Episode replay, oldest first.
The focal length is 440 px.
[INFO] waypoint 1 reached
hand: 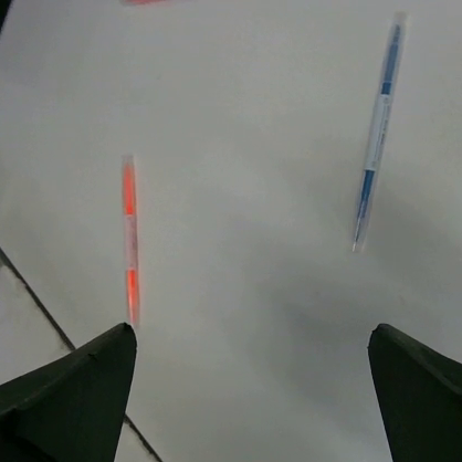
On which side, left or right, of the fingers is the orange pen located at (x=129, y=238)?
left

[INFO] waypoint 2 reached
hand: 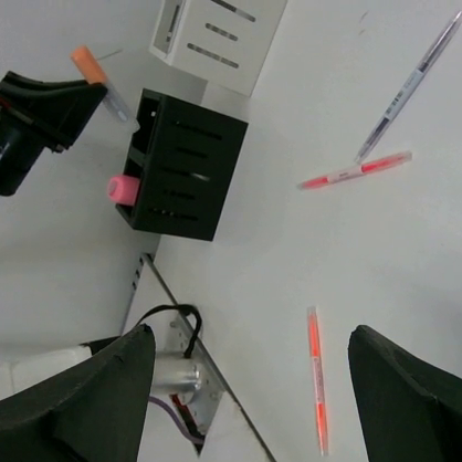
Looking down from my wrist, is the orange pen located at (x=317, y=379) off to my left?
No

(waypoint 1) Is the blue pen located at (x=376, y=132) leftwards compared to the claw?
No

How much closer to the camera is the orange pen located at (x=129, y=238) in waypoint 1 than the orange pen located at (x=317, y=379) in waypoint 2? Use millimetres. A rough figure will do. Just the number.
73

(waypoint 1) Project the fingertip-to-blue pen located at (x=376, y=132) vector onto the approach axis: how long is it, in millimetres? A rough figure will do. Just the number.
169

